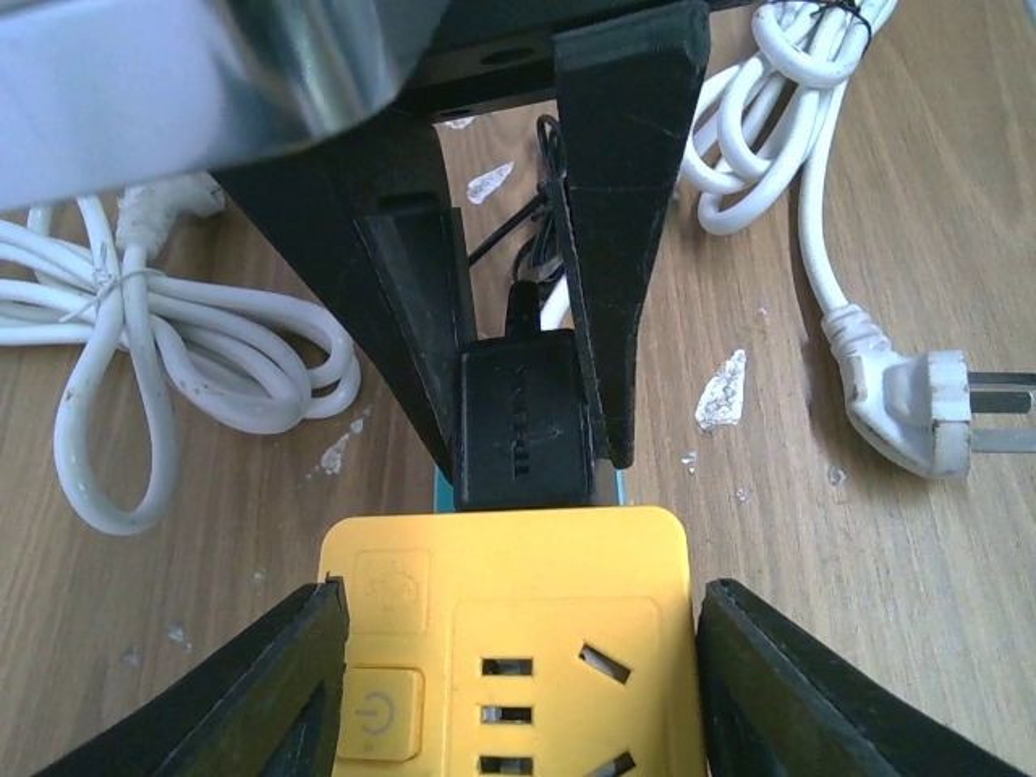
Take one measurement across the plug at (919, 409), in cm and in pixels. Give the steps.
Real size ≈ 3.1 cm
Opposite edges: (898, 463), (942, 352)
Size in the image = sqrt((942 - 898)^2 + (463 - 352)^2) = 119 px
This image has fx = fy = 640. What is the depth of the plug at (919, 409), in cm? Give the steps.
Depth = focal length * real size / size in the image = 640 * 3.1 / 119 = 16.7 cm
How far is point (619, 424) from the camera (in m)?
0.118
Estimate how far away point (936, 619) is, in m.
0.167
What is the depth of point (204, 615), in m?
0.191
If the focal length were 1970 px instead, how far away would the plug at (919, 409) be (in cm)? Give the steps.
Depth = focal length * real size / size in the image = 1970 * 3.1 / 119 = 51.3 cm
